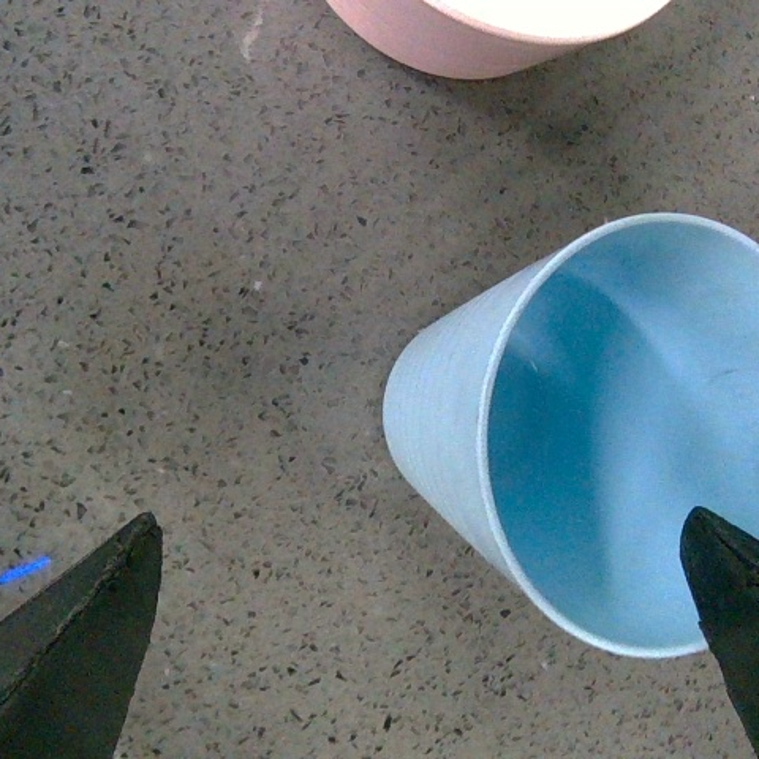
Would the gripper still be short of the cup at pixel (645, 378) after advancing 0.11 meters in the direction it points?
no

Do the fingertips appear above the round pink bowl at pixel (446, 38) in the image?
no

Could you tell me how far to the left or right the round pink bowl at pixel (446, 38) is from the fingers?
right by 0.011 meters

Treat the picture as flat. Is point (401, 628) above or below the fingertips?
below

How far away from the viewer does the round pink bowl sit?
0.151 meters

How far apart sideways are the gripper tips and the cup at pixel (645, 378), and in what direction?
right by 0.060 meters

